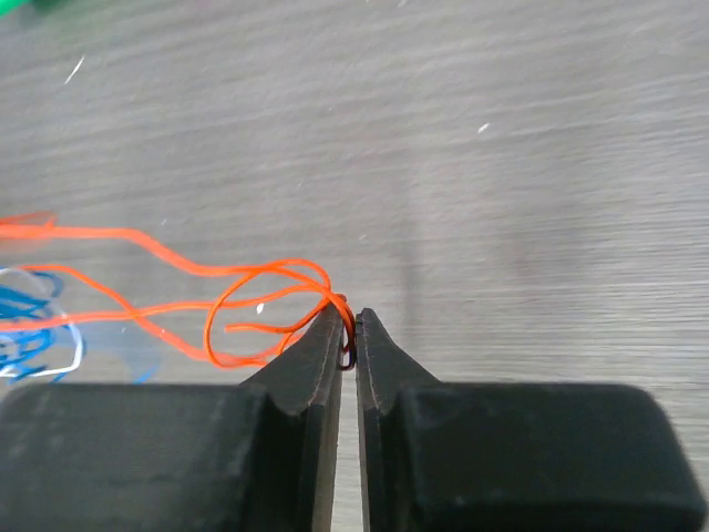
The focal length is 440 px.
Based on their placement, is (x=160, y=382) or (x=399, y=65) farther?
(x=160, y=382)

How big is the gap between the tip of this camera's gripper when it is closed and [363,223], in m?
0.118

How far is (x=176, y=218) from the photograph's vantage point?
0.300 m

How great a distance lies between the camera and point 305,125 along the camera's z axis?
27.1 centimetres

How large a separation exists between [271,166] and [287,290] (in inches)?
3.15

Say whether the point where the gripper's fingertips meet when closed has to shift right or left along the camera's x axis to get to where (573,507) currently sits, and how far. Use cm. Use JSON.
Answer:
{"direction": "right", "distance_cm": 1.8}

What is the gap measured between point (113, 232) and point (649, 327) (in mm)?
345

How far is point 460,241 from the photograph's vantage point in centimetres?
24.2

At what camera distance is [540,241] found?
22.9 centimetres

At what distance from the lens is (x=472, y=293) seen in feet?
0.787

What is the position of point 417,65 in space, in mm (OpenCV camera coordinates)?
(35, -115, 250)

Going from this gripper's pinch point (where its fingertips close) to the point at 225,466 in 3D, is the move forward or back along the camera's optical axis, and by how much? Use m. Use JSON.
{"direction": "back", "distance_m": 0.111}

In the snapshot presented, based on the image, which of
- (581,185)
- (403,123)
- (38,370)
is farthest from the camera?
(38,370)

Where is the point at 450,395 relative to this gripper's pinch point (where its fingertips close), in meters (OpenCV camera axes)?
(0.011, -0.007, -0.112)

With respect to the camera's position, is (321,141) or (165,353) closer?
(321,141)

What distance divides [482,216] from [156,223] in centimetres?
22.1

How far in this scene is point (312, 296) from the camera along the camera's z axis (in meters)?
0.268

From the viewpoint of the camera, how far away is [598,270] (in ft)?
0.725

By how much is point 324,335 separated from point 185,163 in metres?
0.231

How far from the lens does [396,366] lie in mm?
93

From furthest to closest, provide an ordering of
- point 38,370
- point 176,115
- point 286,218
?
point 38,370 → point 176,115 → point 286,218

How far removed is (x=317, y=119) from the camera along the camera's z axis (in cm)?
26.8

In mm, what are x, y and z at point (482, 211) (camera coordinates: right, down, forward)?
(69, -30, 238)

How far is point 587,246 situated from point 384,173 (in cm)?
11.6

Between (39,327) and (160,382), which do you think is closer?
(160,382)

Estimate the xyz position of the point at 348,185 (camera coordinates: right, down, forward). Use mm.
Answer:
(-5, -48, 262)

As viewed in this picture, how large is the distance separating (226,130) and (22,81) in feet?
0.655
